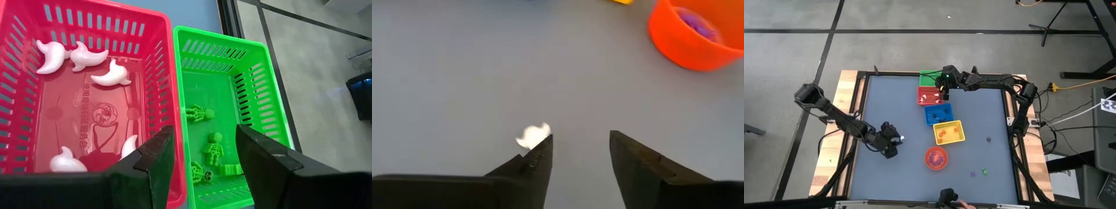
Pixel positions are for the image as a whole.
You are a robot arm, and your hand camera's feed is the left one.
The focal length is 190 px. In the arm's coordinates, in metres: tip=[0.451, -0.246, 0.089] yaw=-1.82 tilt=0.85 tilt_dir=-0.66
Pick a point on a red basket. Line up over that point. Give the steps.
Red basket: at (23, 116)
Going straight down, the gripper lands at: (183, 145)
Offset right in the picture ≈ -0.107 m
Offset up in the picture ≈ 0.019 m
Picture right, in the arm's axes = (cos(yaw), sin(yaw)) = (cos(-1.82), sin(-1.82)) = (-0.247, -0.969)
Picture up, in the arm's axes = (-sin(yaw), cos(yaw)) = (0.969, -0.247)
Move = offset right * picture right + offset up * picture up = -0.107 * (-0.247, -0.969) + 0.019 * (0.969, -0.247) = (0.045, 0.099) m
Target = tip + move = (0.451, -0.246) + (0.045, 0.099) = (0.496, -0.147) m
Distance to move = sqrt(0.045^2 + 0.099^2) = 0.109 m
Lined up already (within 0.02 m)? 0.109 >= 0.02, so no
